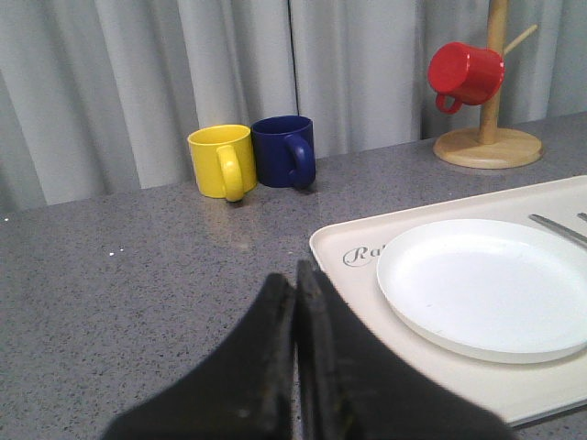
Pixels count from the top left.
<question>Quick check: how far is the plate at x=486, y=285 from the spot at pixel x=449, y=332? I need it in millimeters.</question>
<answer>Roughly 71 mm in a straight line.</answer>
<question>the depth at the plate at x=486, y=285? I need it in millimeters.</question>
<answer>Maybe 399 mm.</answer>
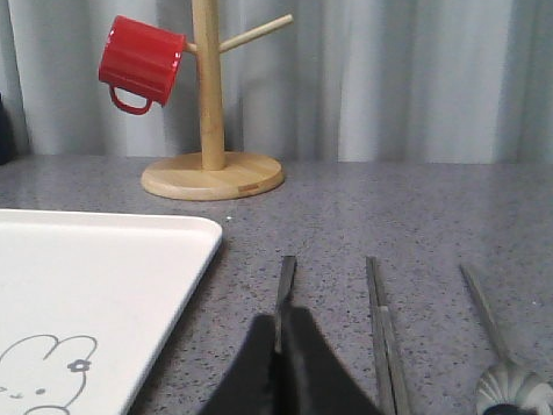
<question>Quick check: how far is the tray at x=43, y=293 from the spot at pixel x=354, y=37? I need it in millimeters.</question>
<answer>Roughly 419 mm in a straight line.</answer>
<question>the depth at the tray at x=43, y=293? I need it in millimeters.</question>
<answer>Maybe 367 mm.</answer>
